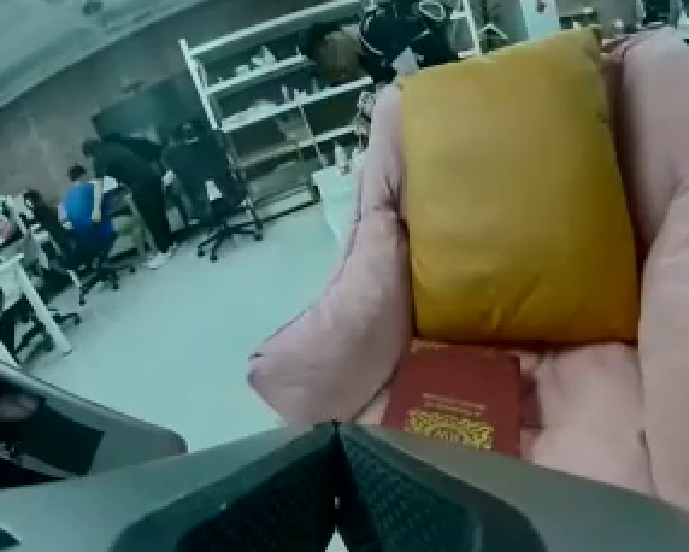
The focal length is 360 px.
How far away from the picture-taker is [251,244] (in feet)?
9.356

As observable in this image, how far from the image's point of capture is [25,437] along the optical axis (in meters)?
0.092

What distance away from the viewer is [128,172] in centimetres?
299.2

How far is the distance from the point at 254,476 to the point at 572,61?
0.649 meters

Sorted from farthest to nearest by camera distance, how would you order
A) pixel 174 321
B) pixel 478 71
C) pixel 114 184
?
pixel 114 184 → pixel 174 321 → pixel 478 71

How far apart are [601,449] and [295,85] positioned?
12.132 ft

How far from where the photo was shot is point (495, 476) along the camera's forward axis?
3.09 inches

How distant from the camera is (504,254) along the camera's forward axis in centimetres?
50.7

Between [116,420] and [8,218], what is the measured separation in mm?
3342

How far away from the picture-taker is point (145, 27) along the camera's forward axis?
306.7 cm

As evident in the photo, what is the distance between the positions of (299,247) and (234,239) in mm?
921

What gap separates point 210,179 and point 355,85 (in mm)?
1714

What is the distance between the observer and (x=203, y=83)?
10.231ft

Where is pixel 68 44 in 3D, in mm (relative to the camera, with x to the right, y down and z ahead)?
(-3023, -2485, 2953)

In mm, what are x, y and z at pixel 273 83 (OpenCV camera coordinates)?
(-705, -1903, 3284)

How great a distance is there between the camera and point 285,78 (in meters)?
3.279

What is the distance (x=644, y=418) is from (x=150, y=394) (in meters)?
1.739

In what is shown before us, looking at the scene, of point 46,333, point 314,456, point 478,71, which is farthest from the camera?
point 46,333

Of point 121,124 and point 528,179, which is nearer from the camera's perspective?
point 528,179

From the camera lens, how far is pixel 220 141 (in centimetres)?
278.3

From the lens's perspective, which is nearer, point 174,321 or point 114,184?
point 174,321

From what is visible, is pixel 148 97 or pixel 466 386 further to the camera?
pixel 148 97

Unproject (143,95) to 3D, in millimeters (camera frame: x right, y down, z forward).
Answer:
(-2046, -1814, 3158)
